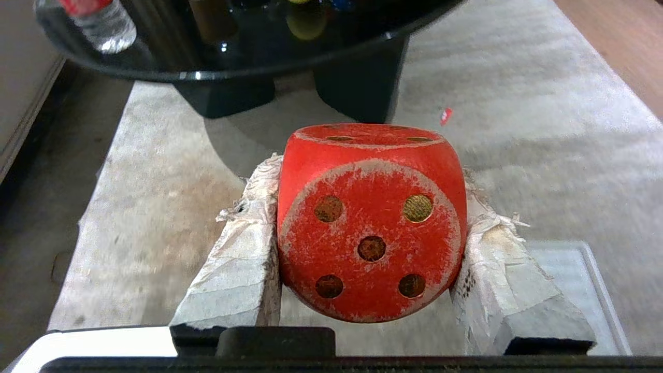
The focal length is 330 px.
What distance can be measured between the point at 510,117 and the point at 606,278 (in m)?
0.453

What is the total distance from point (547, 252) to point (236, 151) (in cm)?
80.3

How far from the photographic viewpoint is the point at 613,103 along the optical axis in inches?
35.24

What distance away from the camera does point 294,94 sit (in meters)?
1.041

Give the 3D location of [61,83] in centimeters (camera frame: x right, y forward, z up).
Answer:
(-99.4, 120.6, 38.6)

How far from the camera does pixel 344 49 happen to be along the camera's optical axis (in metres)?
0.449

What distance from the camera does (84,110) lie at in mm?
1112

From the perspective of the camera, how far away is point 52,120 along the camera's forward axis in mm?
1101

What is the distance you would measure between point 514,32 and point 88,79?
150.5cm

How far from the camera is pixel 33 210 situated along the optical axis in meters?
0.907

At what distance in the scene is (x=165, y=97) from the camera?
1108 mm

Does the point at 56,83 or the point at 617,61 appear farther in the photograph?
the point at 56,83

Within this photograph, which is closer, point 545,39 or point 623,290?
point 623,290

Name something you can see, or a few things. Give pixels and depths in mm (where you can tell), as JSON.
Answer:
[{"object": "small red cap", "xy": [445, 115], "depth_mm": 931}, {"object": "worn red die", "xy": [370, 223]}]

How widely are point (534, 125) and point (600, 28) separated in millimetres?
520

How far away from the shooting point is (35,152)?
1.025 m

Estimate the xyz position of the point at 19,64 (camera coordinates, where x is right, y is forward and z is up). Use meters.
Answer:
(-0.825, 0.869, 0.328)
